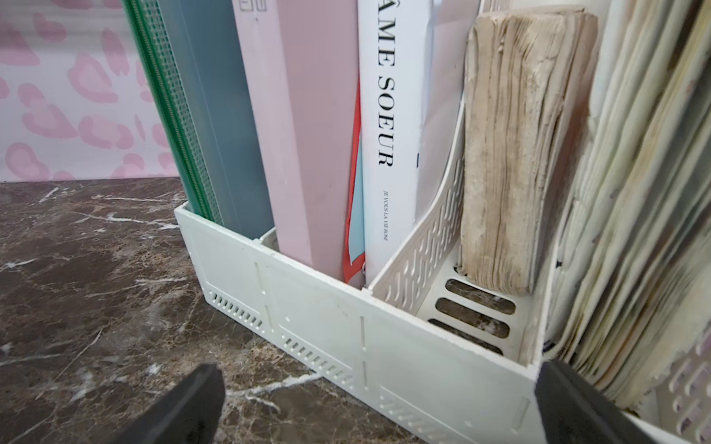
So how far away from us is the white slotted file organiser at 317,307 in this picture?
7.7 inches
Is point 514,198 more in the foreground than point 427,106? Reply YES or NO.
NO
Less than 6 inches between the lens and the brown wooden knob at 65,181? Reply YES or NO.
The camera can't see the brown wooden knob from here.
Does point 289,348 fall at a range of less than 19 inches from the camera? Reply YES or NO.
YES
